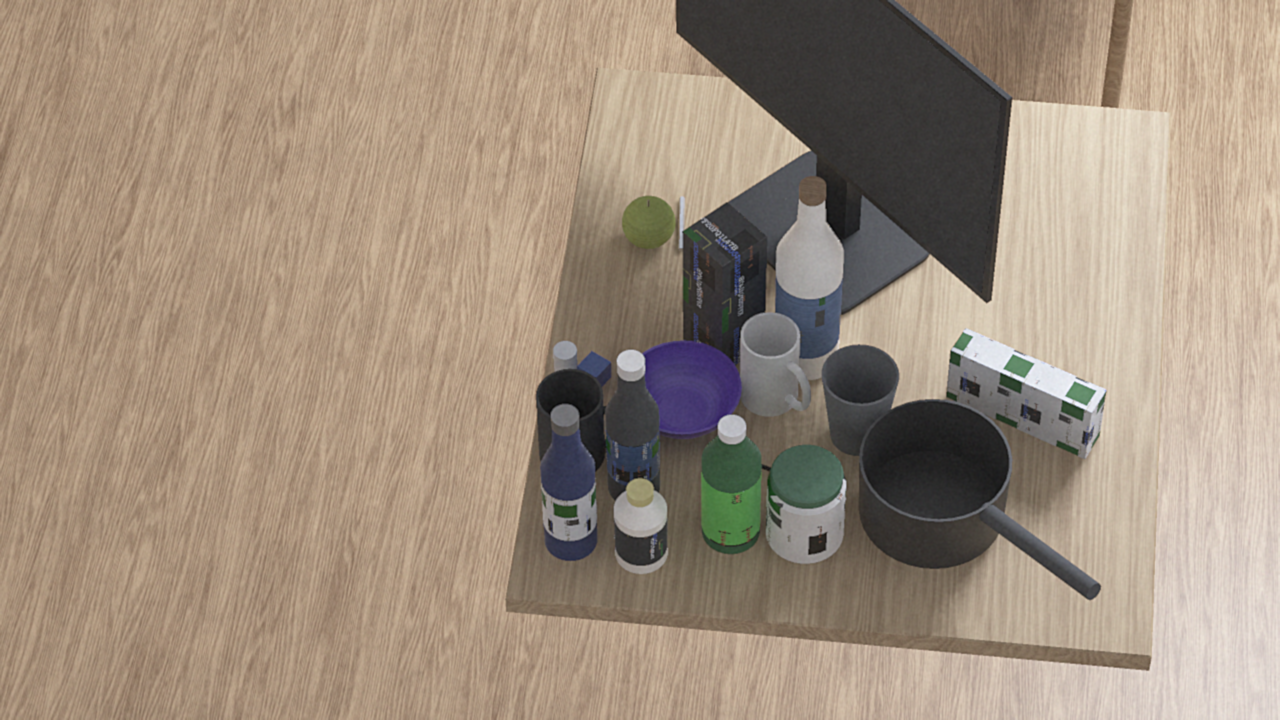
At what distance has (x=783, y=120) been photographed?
4156 millimetres

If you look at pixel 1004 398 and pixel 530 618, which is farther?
pixel 530 618

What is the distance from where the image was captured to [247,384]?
5228mm

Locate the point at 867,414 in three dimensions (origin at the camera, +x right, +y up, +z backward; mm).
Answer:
(256, -61, -3947)

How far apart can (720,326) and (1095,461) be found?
1.497 ft

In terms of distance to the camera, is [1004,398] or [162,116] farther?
[162,116]

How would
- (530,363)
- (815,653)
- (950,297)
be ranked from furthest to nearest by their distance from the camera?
(530,363) → (815,653) → (950,297)

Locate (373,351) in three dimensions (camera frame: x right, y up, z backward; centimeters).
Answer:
(-40.0, 1.3, -526.3)

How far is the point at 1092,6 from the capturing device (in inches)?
223.78

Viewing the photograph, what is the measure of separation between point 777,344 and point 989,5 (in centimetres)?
177.0

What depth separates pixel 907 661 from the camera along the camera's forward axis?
490.9cm

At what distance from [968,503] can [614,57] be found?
5.974ft

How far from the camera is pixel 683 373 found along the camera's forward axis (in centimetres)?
408.8

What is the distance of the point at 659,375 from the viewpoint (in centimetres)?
408.3

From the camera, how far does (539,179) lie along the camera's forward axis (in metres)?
5.470

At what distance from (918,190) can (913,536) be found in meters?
0.400

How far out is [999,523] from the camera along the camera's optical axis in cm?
384.6
